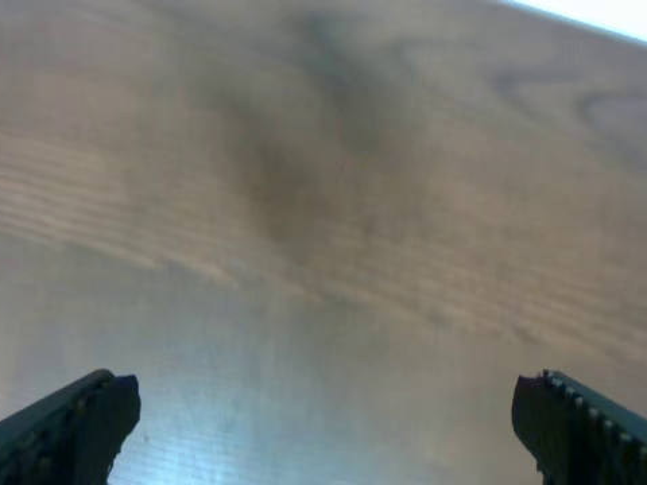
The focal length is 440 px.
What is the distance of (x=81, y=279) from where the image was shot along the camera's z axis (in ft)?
1.116

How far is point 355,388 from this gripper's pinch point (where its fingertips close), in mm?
275

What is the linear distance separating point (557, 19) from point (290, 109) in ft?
1.027

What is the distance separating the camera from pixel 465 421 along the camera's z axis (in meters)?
0.363

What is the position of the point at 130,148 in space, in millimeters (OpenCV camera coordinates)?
(-161, -78, 366)

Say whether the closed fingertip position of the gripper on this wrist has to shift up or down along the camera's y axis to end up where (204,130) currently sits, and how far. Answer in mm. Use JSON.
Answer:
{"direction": "up", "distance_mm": 131}

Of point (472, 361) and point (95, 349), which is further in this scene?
point (472, 361)

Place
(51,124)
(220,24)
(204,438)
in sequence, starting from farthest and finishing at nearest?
(220,24), (51,124), (204,438)

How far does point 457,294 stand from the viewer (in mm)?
385

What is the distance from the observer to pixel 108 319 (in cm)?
33.7

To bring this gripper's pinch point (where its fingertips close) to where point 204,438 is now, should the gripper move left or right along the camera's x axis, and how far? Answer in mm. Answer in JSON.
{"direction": "left", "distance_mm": 90}

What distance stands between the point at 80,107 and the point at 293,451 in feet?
1.086

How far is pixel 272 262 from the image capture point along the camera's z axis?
36.5 centimetres

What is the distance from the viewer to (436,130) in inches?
16.31

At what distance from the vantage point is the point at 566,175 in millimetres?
427

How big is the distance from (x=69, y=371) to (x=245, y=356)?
13.0 cm

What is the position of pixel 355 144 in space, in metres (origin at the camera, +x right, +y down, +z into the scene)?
(0.029, -0.089, 0.398)

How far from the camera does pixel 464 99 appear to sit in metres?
0.426

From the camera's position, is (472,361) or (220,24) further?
(220,24)

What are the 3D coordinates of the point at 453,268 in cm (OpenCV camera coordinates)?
(11.6, 2.3, 38.9)

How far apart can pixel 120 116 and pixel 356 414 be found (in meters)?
0.316

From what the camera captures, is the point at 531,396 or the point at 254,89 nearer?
the point at 531,396

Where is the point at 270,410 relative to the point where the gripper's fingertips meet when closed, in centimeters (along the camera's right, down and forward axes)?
(-4.2, 9.7, 24.7)

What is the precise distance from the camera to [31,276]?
1.099 feet

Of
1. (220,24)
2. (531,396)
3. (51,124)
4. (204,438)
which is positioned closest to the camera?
(531,396)

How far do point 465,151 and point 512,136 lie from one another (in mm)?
55

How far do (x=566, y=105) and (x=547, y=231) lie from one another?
0.139 m
